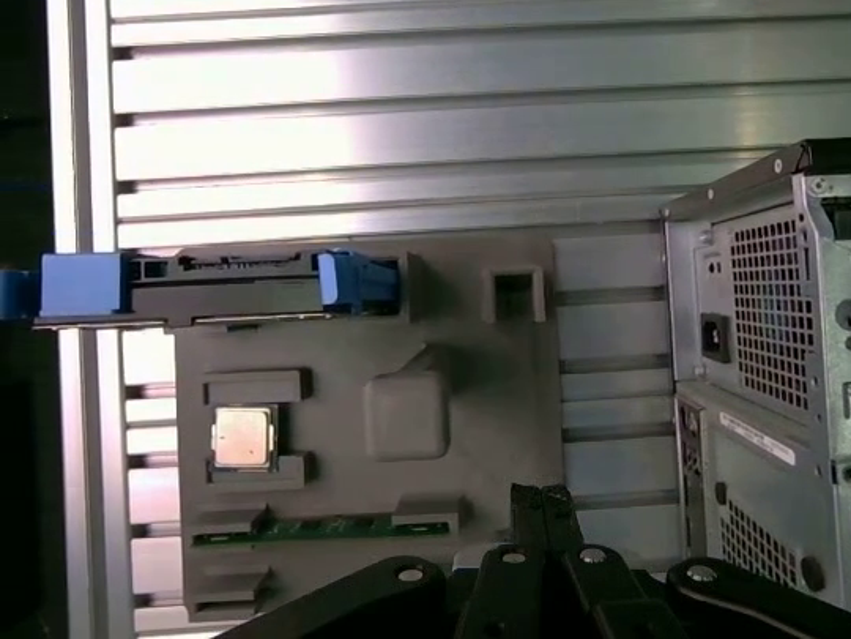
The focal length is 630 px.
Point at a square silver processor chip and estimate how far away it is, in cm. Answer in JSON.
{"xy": [243, 437], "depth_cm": 33.9}
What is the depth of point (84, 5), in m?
0.365
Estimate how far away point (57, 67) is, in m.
0.362
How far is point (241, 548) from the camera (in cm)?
32.7
